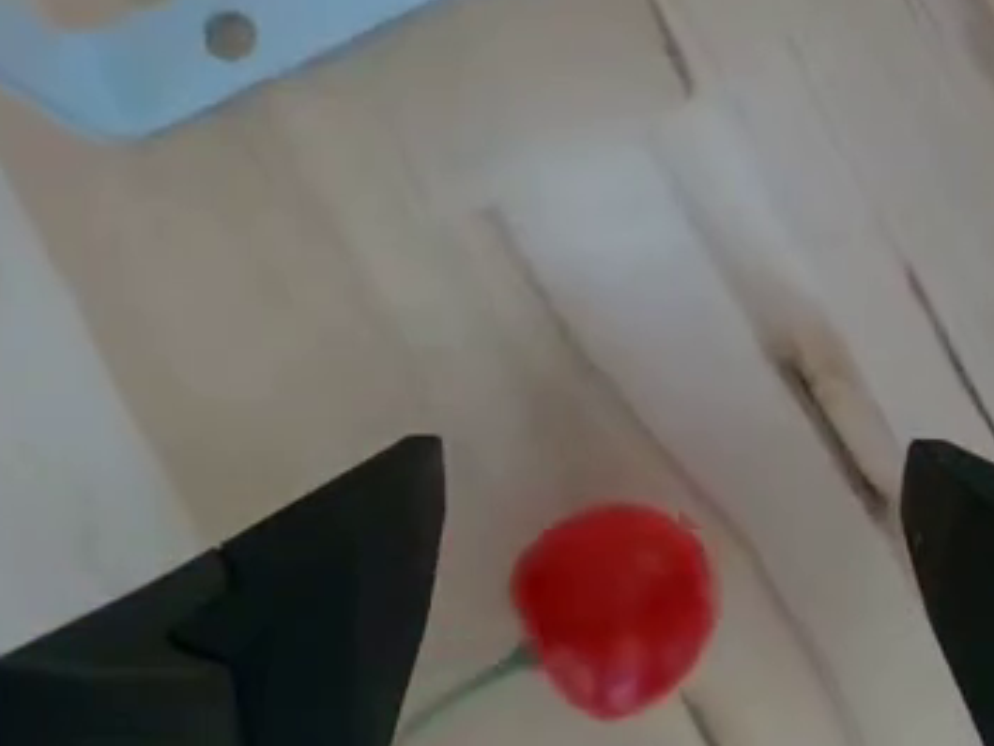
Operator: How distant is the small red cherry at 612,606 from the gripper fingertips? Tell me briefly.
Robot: 19 millimeters.
